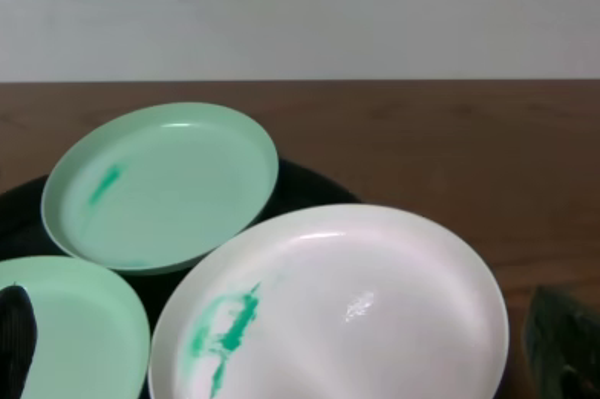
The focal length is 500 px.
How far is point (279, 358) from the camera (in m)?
0.267
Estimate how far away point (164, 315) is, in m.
0.282
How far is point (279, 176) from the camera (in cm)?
38.0
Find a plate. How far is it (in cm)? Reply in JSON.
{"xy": [331, 324], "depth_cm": 28.4}
